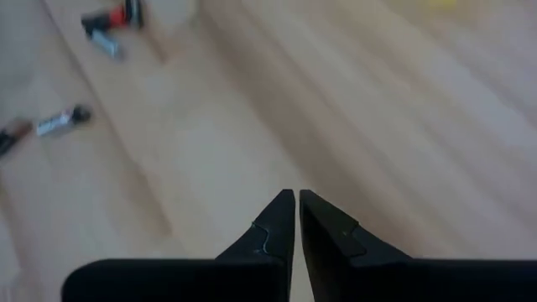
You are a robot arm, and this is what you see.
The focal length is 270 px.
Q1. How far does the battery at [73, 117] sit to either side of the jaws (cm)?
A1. 19.8 centimetres to the left

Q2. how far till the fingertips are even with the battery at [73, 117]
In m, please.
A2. 0.155 metres

